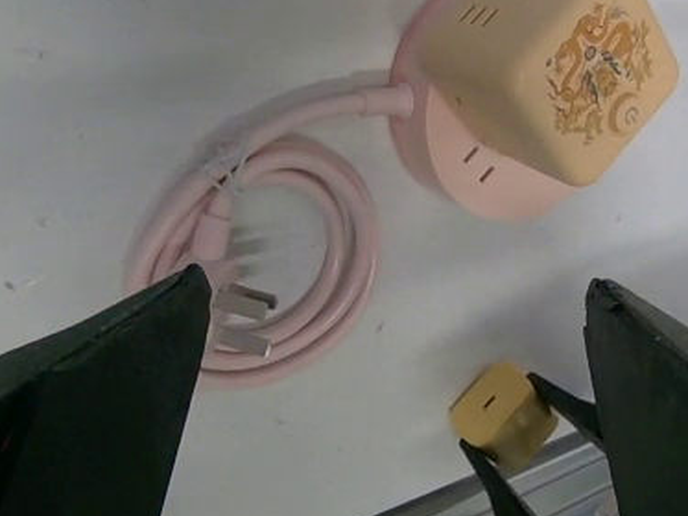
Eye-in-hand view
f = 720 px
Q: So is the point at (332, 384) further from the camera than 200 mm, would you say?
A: Yes
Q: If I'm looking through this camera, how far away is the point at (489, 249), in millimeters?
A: About 339 mm
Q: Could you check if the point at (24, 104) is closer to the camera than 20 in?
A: Yes
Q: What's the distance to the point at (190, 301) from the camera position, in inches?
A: About 5.7 in
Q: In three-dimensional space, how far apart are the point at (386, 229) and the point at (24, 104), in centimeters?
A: About 14.5 cm
